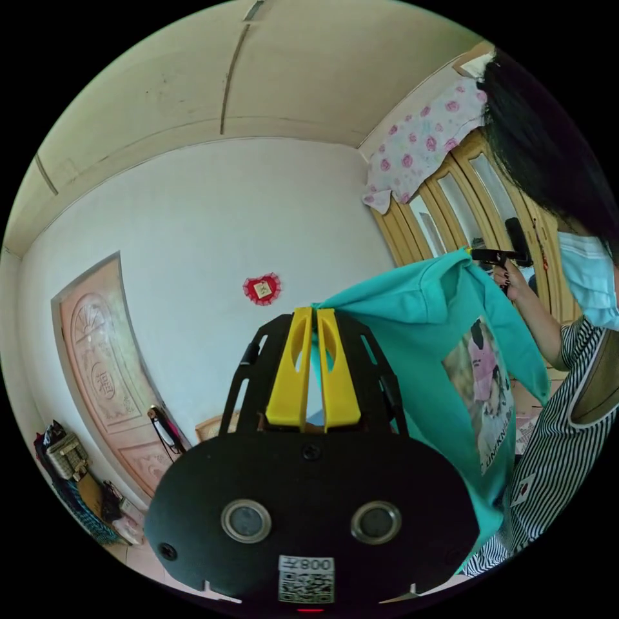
The camera sees the surface at (329, 440) at a depth of 0.051 metres.
